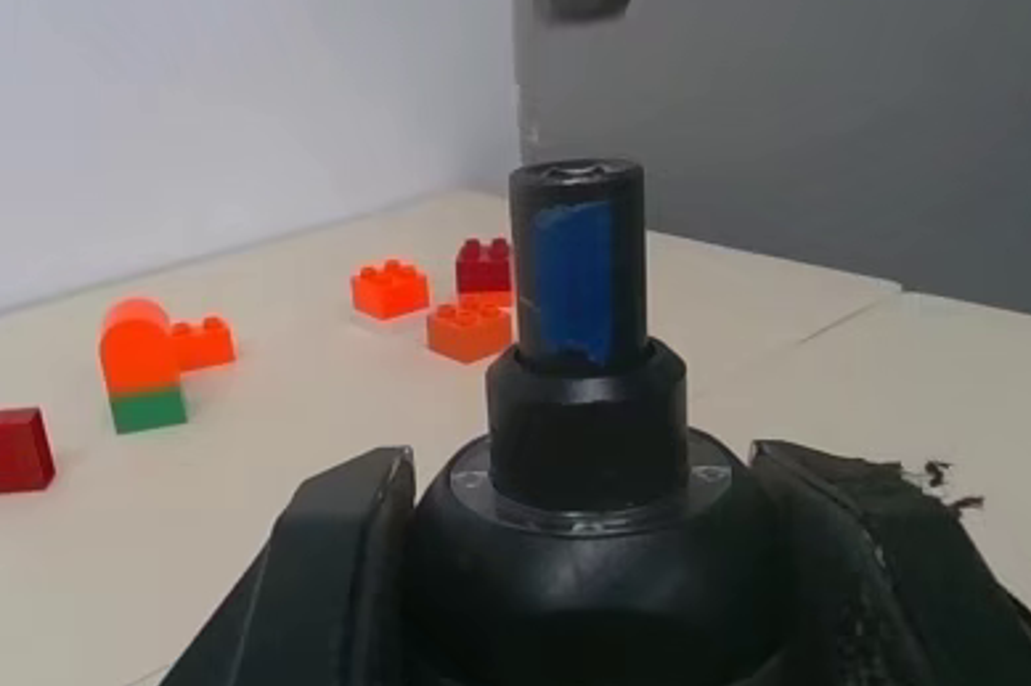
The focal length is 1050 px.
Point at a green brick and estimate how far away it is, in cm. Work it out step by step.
Position in the image: (155, 409)
Edge pixels: (111, 415), (185, 403)
Apparent size = √((185 − 111)² + (415 − 403)²) = 75 px
Physical size ≈ 3.2 cm
Depth = focal length × physical size ÷ apparent size = 1050 × 3.2 ÷ 75 = 44.8 cm
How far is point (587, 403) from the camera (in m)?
0.079
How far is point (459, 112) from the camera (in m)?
0.834
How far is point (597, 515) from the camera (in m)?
0.081
